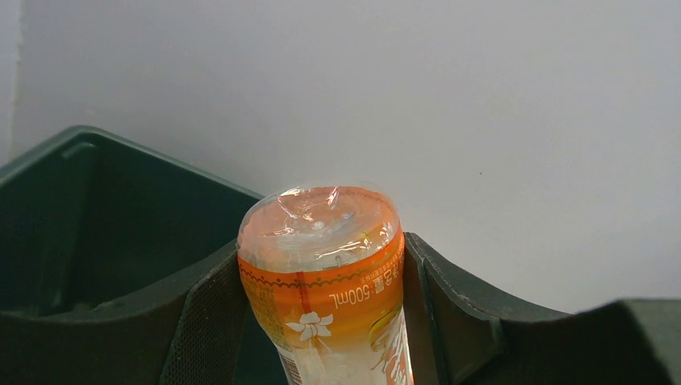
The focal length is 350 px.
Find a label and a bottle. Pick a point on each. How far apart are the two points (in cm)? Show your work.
Label: pixel (329, 316), depth ≈ 11.2 cm
Bottle: pixel (320, 242), depth ≈ 11.4 cm
Offset across the image ≈ 2.4 cm
Depth offset = 11.4 − 11.2 = 0.2 cm
Total distance = √(offset across the image² + depth offset²) = √(2.4² + 0.2²) = 2.4 cm
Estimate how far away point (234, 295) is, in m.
0.12
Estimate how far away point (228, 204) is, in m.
0.42
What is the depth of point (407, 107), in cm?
45.0
